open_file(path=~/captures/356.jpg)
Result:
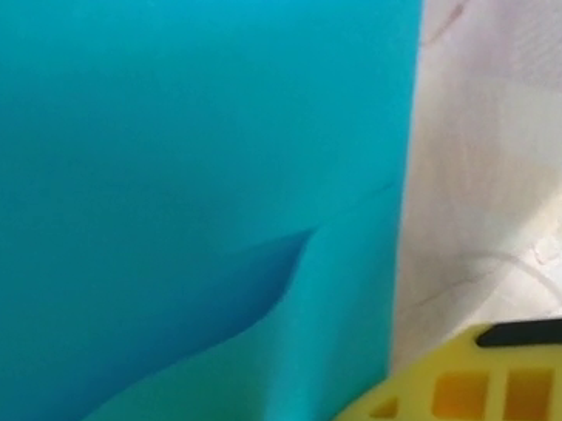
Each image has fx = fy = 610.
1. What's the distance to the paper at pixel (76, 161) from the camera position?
2.2 inches
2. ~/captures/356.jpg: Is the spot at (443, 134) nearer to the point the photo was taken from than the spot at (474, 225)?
yes
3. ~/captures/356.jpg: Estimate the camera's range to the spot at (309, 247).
3.5 inches
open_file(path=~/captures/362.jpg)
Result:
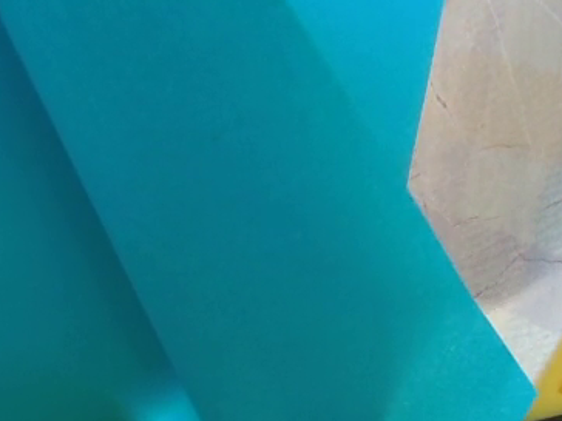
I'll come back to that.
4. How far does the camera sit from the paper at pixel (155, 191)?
2.7 inches
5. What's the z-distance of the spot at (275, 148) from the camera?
2.9 inches
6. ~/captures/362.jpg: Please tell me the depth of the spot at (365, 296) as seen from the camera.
3.5 inches
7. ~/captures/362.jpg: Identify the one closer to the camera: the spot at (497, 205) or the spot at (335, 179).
the spot at (335, 179)
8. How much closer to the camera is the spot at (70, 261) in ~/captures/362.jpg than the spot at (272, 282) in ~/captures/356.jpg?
0.8 inches
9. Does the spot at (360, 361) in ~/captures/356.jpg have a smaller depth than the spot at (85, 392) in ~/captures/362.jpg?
no
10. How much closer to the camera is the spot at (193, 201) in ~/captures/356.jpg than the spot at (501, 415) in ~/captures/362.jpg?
1.4 inches
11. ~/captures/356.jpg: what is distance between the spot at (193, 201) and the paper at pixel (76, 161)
0.6 inches
